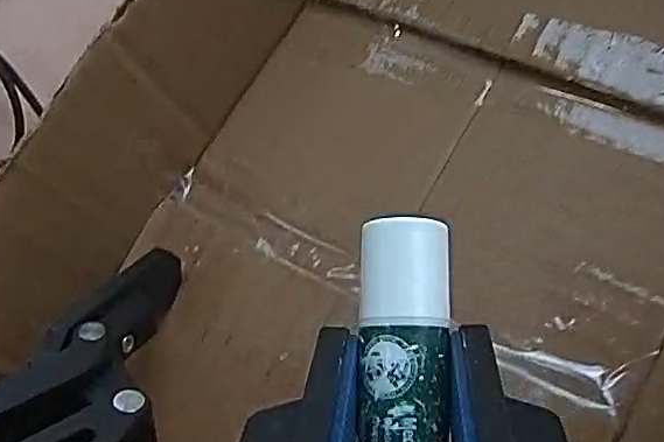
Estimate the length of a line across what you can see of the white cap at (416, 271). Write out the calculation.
Actual size ≈ 1.5 cm
Edge pixels: (360, 270), (450, 272)
Size in the image = √((450 − 360)² + (272 − 270)²) = 90 px
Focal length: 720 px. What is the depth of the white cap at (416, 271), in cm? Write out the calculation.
Distance = focal length × actual size / size in the image = 720 × 1.5 / 90 = 12.0 cm
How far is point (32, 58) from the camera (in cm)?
28.6
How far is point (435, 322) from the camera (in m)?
0.112
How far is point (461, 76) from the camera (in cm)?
22.2
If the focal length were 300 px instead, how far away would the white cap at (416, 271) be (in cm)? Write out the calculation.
Distance = focal length × actual size / size in the image = 300 × 1.5 / 90 = 5.0 cm
